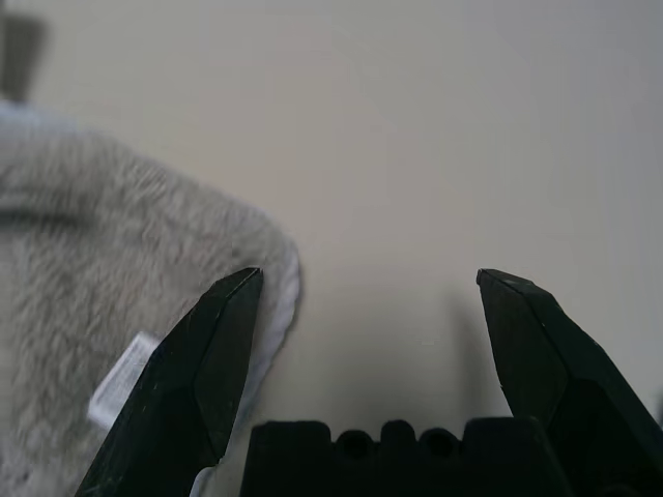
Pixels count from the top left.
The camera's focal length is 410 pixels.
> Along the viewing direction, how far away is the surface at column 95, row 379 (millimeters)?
The depth is 116 millimeters.
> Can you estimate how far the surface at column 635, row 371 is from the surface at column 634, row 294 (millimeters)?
36 millimeters
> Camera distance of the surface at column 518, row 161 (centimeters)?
Roughly 19.6 centimeters from the viewpoint.
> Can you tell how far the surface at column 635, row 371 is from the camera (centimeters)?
It's about 16.8 centimeters away.
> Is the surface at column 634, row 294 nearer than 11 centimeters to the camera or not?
no
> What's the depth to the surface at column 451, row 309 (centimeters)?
The surface at column 451, row 309 sits about 15.5 centimeters away.
